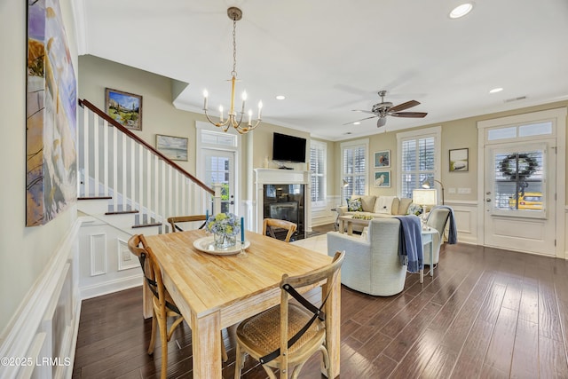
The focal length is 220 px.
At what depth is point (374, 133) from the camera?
629cm

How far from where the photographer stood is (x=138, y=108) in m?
3.68

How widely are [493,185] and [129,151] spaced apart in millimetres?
6560

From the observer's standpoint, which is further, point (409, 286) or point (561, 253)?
point (561, 253)

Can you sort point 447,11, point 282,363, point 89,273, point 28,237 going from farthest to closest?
point 89,273 > point 447,11 > point 282,363 > point 28,237

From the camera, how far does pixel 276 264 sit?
1.43 metres

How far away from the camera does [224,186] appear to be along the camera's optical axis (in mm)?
4695

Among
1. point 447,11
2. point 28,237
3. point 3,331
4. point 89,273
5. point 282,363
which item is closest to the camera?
point 3,331

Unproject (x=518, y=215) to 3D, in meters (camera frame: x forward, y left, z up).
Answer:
(4.14, -4.32, -0.47)

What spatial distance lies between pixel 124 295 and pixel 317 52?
348 centimetres

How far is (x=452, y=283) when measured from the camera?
2850mm

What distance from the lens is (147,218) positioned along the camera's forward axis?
9.39 ft

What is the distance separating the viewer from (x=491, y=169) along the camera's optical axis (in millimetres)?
4426

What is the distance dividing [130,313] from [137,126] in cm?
281

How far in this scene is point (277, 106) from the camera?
4.29 metres

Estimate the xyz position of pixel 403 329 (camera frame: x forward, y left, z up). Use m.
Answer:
(1.96, -1.04, -1.22)

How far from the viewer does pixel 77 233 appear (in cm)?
216

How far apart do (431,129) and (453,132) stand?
0.43 metres

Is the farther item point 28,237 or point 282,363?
point 282,363

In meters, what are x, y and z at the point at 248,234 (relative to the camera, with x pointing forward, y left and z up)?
(2.25, 0.36, -0.45)

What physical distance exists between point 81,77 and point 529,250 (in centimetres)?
788

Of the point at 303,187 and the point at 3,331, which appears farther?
the point at 303,187

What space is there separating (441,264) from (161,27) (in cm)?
473
